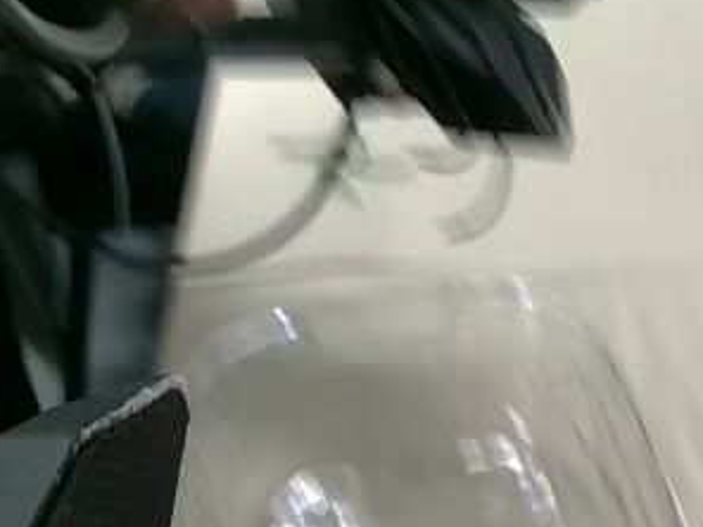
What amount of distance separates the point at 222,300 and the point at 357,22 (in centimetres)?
23.5

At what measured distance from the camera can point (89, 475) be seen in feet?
0.241

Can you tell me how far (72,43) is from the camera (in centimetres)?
39.3

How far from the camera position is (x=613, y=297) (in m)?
0.424

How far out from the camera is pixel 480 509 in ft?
1.167

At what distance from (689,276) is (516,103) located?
0.241 meters

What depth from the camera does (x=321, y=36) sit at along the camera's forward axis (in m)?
0.259

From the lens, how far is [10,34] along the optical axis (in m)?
0.396

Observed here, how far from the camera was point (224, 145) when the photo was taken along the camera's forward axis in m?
0.559

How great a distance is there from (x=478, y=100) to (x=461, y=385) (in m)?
0.193

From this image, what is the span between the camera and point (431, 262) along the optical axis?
1.489 ft

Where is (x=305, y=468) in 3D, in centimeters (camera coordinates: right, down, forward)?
(-1.9, 8.5, 38.1)

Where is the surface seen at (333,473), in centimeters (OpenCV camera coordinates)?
(-0.7, 8.6, 37.8)

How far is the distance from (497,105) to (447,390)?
7.67 inches

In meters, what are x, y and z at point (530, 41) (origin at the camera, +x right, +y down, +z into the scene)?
(0.045, -0.055, 0.233)

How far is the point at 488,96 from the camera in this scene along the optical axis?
22.8 cm

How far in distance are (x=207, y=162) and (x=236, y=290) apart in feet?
0.385
